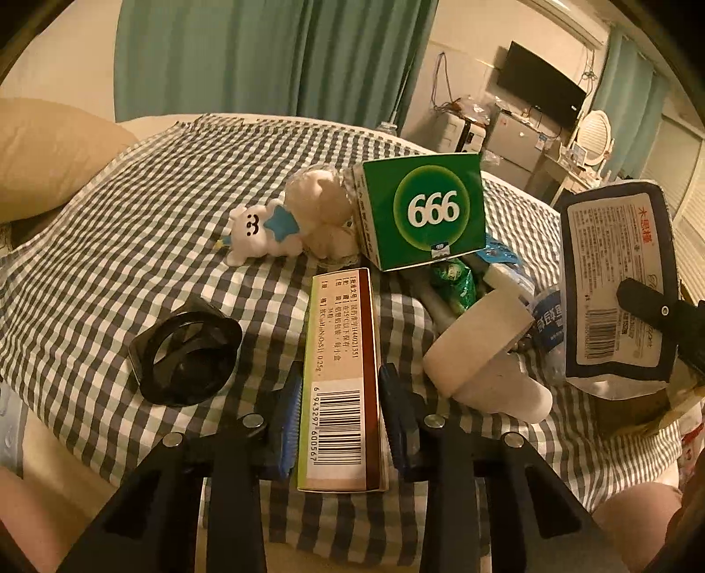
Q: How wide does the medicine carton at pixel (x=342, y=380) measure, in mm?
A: 29 mm
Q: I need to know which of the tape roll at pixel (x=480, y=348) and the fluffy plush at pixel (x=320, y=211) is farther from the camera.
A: the fluffy plush
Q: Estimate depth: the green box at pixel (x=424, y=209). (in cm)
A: 16.9 cm
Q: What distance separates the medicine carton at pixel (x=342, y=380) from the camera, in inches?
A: 4.0 in
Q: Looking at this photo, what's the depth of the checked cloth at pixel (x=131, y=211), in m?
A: 0.242 m
